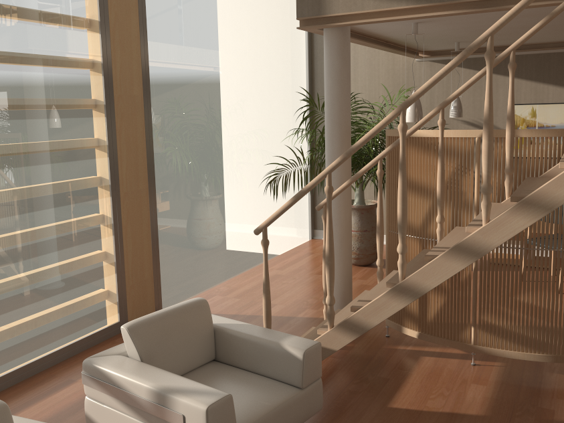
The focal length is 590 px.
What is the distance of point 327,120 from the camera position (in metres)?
4.53

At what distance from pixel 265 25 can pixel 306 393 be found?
493 centimetres

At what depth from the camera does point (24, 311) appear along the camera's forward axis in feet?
13.4

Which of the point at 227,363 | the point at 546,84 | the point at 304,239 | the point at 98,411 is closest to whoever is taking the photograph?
the point at 98,411

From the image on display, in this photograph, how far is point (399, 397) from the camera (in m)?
3.77

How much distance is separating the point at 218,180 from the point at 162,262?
1.17 metres

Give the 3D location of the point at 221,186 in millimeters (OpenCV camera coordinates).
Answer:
(-643, -265, 6242)

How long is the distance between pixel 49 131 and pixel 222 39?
2506 millimetres

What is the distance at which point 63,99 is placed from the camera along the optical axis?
4274 mm

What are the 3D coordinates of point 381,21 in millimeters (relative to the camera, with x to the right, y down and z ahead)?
(699, -1331, 4146)

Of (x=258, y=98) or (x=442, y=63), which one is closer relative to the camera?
(x=258, y=98)

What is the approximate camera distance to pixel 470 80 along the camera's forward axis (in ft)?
12.4

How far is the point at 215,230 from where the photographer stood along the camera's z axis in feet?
20.3

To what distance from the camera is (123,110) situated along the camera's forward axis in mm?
4832

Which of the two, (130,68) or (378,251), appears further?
(130,68)

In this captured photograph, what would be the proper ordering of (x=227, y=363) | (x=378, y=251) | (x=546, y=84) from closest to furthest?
(x=227, y=363) < (x=378, y=251) < (x=546, y=84)

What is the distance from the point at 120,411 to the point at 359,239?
4226 millimetres

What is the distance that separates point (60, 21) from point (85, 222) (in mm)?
1496

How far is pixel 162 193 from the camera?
211 inches

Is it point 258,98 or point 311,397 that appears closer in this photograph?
point 311,397

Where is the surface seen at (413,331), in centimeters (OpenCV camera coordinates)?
(98, 90, 447)

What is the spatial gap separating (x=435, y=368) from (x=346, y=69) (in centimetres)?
225

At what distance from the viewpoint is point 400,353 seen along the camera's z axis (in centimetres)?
445
